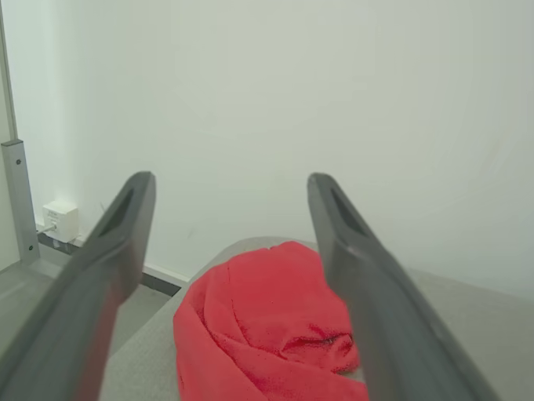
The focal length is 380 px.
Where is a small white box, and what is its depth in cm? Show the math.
Location: (62, 226)
Edges: (61, 201), (61, 241)
Span in the image = 241 - 201 = 40 px
Real span ~ 10.5 cm
Depth = focal length * real span / span in the image = 380 * 10.5 / 40 = 99.8 cm
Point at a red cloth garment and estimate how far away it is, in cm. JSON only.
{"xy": [264, 332], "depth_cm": 31.9}
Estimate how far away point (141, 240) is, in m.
0.090
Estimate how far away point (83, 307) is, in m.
0.067
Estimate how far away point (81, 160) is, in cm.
95.3
